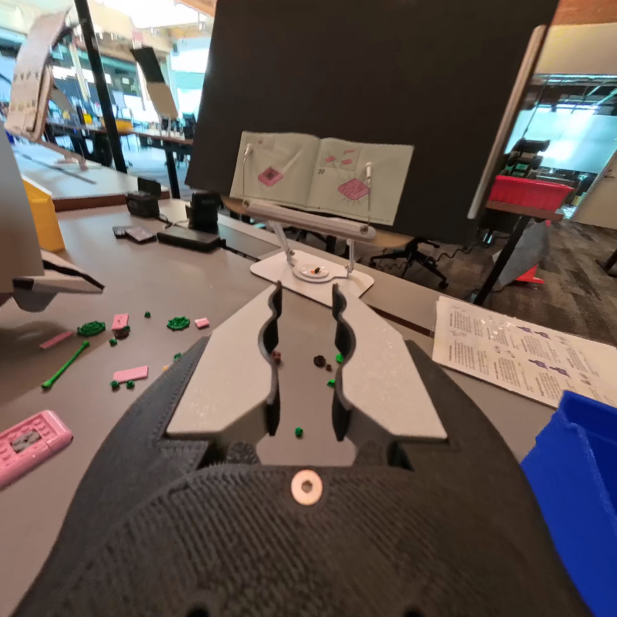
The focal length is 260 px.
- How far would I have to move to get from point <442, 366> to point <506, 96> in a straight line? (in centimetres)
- around 34.1 centimetres
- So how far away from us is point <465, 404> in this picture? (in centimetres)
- around 7.0 centimetres
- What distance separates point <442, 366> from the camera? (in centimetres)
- around 35.6 centimetres
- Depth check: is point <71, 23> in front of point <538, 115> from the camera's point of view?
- yes
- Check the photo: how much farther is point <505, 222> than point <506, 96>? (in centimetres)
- around 117.1 centimetres
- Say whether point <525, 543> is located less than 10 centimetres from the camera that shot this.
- yes
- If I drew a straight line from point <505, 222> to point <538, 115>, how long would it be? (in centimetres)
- around 579.0 centimetres
